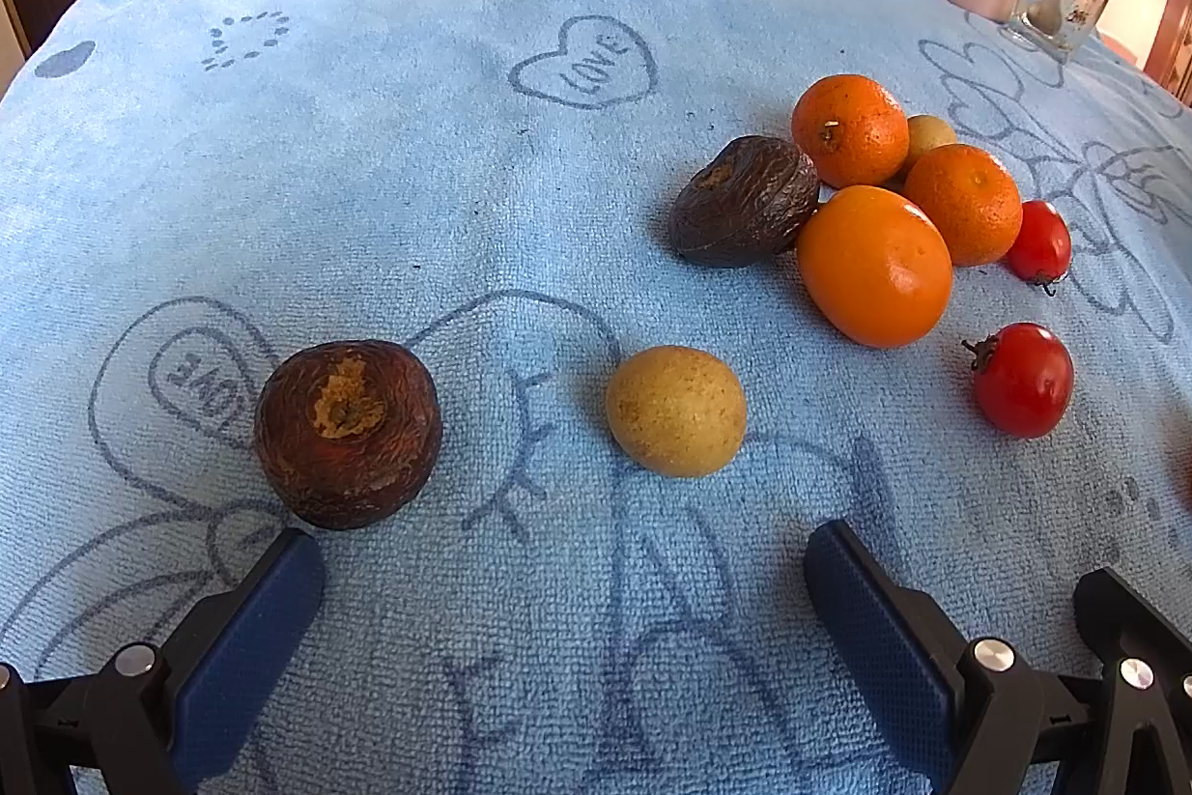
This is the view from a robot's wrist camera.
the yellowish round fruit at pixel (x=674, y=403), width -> 1.1 inches.
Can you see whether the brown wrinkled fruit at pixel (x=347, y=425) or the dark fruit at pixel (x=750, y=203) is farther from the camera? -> The dark fruit.
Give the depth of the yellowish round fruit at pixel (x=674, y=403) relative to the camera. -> 4.2 inches.
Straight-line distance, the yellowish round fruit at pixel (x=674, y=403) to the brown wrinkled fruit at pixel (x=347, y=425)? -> 2.4 inches.
